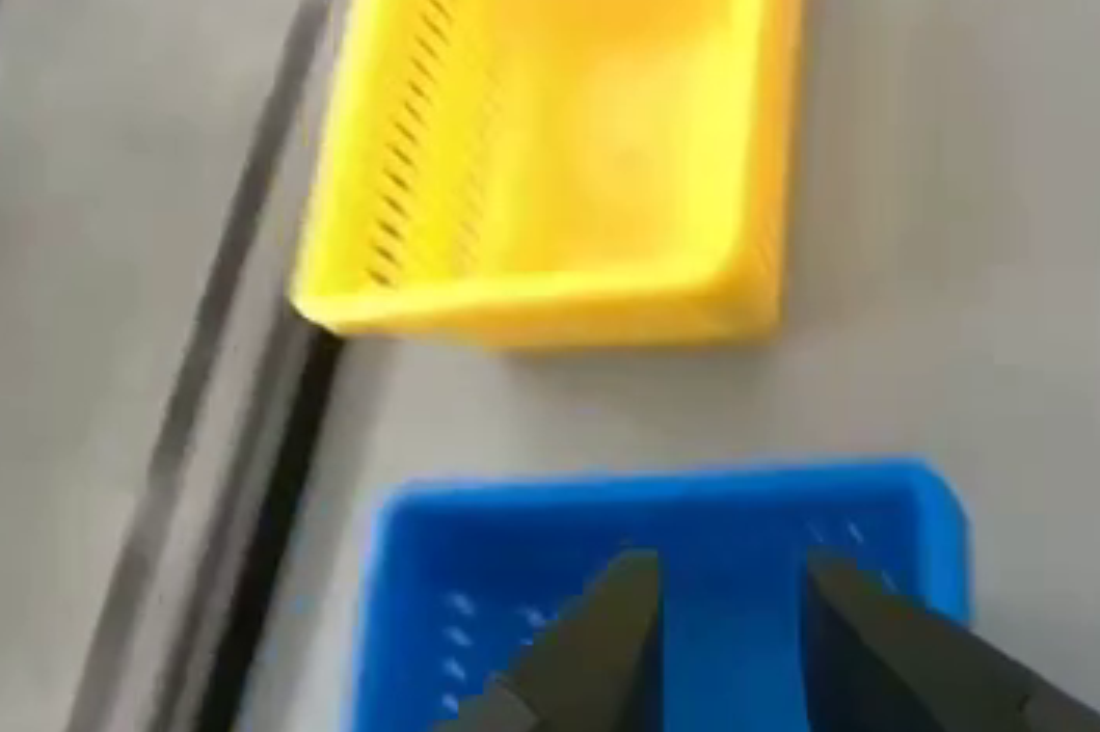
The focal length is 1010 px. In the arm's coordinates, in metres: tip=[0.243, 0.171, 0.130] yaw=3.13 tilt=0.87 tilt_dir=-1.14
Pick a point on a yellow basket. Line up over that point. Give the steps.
Yellow basket: at (559, 110)
Where the gripper would land: (962, 725)
Offset right in the image ≈ -0.093 m
Offset up in the image ≈ 0.183 m
Image right, in the arm's axes = (cos(yaw), sin(yaw)) = (cos(3.13), sin(3.13)) = (-1.000, 0.012)
Image up, in the arm's axes = (-sin(yaw), cos(yaw)) = (-0.012, -1.000)
Move = offset right × image right + offset up × image up = -0.093 × (-1.000, 0.012) + 0.183 × (-0.012, -1.000) = (0.091, -0.184) m
Target = tip + move = (0.243, 0.171) + (0.091, -0.184) = (0.334, -0.013) m
Distance to move = √(0.091² + (-0.184)²) = 0.205 m
Lined up to begin with (within 0.02 m)? 0.205 ≥ 0.02, so no
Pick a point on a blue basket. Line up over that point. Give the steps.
Blue basket: at (490, 549)
Where the gripper would land: (962, 725)
Offset right in the image ≈ -0.081 m
Offset up in the image ≈ 0.033 m
Image right, in the arm's axes = (cos(yaw), sin(yaw)) = (cos(3.13), sin(3.13)) = (-1.000, 0.012)
Image up, in the arm's axes = (-sin(yaw), cos(yaw)) = (-0.012, -1.000)
Move = offset right × image right + offset up × image up = -0.081 × (-1.000, 0.012) + 0.033 × (-0.012, -1.000) = (0.081, -0.034) m
Target = tip + move = (0.243, 0.171) + (0.081, -0.034) = (0.324, 0.137) m
Distance to move = √(0.081² + (-0.034)²) = 0.088 m
Lined up to begin with (within 0.02 m)? 0.088 ≥ 0.02, so no
